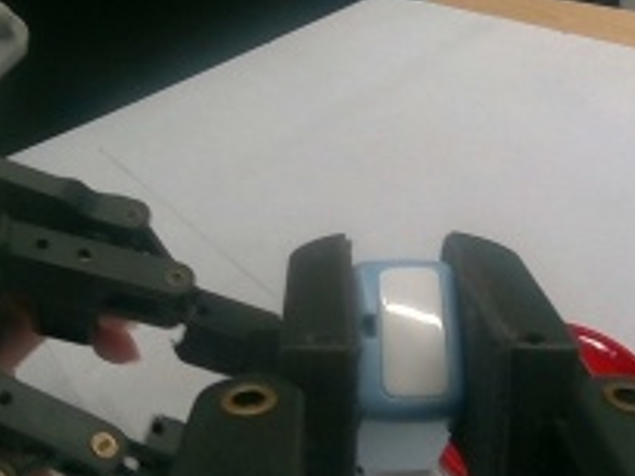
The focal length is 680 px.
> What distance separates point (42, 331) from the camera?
0.200 metres.
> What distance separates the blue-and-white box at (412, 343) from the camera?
0.087 metres.
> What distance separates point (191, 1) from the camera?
0.779 metres.
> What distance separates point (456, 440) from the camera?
0.089 metres.
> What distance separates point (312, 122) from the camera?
0.433 metres.
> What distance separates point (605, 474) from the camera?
0.062 metres.
